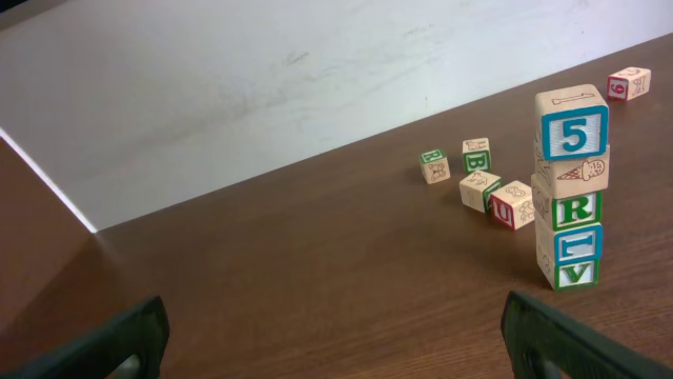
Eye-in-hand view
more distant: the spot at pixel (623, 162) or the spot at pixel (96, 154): The spot at pixel (96, 154).
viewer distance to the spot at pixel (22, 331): 46.9 cm.
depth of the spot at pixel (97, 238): 65.8 cm.
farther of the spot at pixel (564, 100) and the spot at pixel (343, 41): The spot at pixel (343, 41).
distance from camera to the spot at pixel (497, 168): 41.1 cm.
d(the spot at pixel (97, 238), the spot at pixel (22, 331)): 21.7 cm.
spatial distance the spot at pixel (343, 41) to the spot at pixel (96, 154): 48.4 cm.
